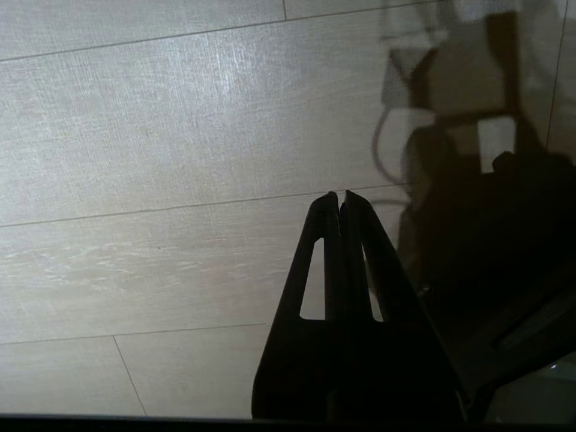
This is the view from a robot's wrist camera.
estimated depth of point <433, 211> = 48.3 cm
estimated depth of point <228, 281> = 54.6 cm
estimated depth of point <99, 170> = 49.2 cm
